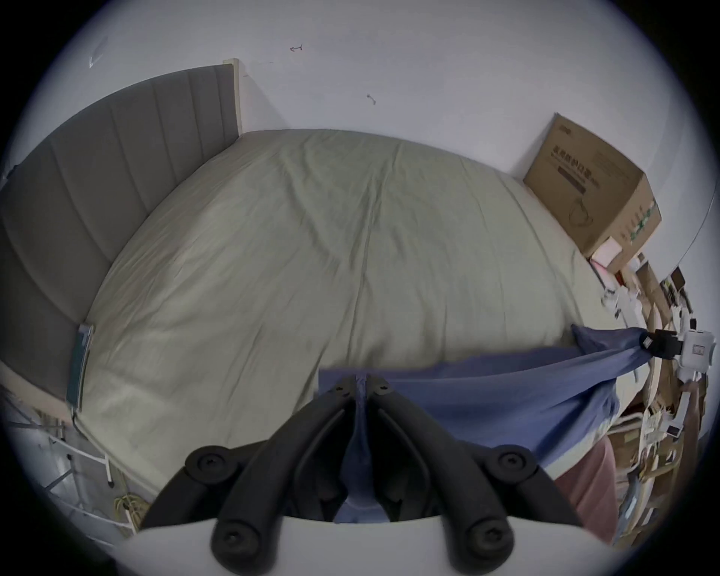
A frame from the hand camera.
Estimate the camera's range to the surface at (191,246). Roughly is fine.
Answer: 29 centimetres
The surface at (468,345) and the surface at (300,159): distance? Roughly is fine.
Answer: 60 centimetres
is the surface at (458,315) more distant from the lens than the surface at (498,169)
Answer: no
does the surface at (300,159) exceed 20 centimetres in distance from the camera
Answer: yes
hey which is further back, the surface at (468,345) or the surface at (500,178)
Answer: the surface at (500,178)
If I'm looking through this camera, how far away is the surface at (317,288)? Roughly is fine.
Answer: 28 centimetres
